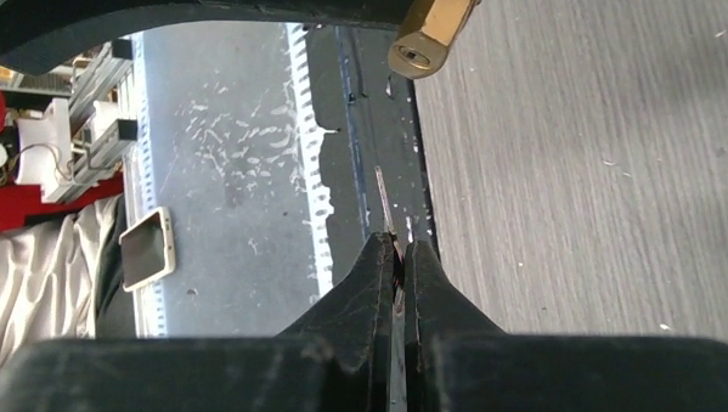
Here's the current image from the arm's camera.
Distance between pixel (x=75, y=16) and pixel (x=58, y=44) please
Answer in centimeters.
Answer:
1.1
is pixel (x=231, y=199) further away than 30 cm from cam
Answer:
yep
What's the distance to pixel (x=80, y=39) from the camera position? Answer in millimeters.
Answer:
142
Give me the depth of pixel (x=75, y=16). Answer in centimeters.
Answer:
13.4
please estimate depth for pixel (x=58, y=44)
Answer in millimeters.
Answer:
140
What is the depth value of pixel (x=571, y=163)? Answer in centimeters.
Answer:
25.4
